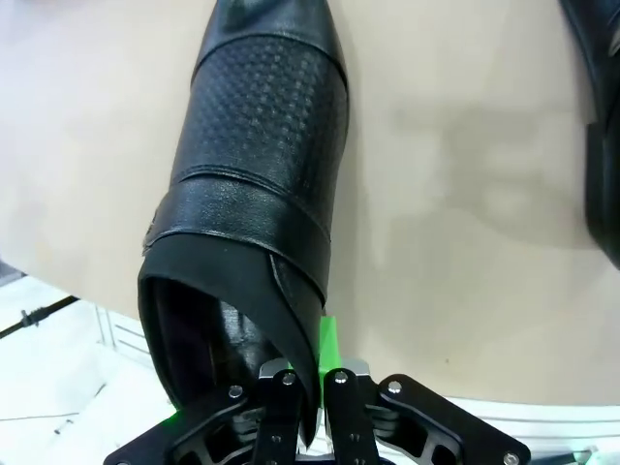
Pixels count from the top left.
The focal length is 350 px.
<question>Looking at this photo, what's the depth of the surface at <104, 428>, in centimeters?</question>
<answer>39.5 cm</answer>
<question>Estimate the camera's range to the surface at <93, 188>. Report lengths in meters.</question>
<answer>0.265 m</answer>
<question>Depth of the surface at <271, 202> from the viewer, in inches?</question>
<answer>4.3 in</answer>
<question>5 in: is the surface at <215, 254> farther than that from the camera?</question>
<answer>No</answer>
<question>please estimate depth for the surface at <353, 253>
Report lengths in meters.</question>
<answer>0.208 m</answer>
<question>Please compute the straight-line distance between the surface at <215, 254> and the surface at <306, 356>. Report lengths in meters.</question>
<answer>0.041 m</answer>
